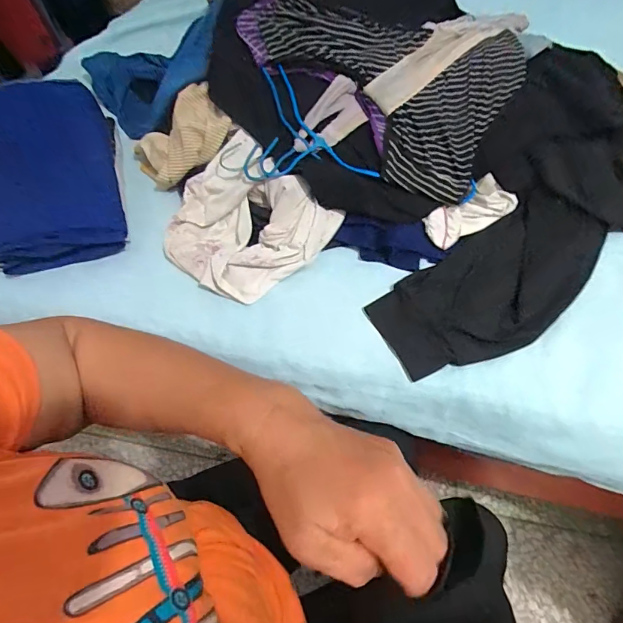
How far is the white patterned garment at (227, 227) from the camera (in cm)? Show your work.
Opposite edges: (189, 179), (299, 270)
Physical size ≈ 19.3 cm
Apparent size = √((299 - 189)² + (270 - 179)²) = 143 px
Focal length ≈ 430 px
Depth = focal length × physical size / apparent size = 430 × 19.3 / 143 = 58.0 cm
